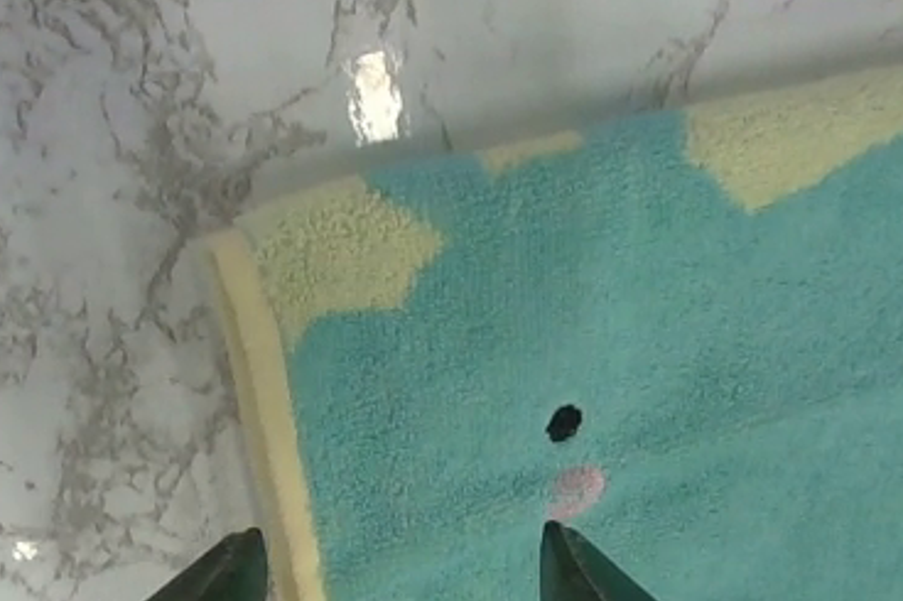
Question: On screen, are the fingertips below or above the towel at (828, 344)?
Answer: below

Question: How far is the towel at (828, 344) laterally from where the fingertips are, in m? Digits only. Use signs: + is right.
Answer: +0.10

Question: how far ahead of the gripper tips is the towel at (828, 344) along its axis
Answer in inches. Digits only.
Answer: 3

